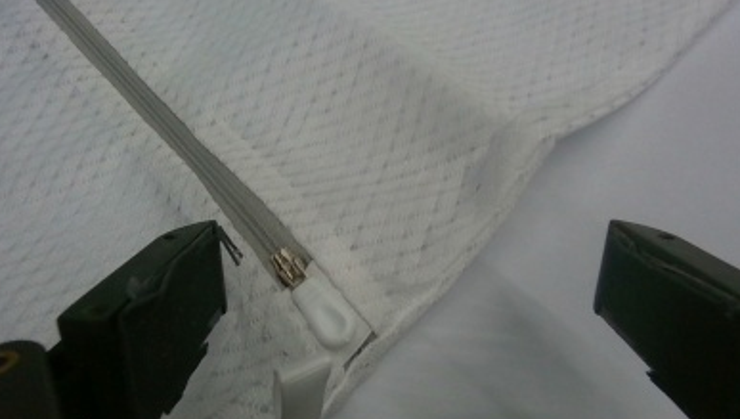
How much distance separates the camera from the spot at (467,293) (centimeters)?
13.1
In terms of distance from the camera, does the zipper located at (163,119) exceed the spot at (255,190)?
Yes
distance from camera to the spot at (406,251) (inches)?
4.6
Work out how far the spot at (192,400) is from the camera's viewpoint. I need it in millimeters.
97
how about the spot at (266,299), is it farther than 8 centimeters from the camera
Yes
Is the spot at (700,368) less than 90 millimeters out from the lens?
Yes
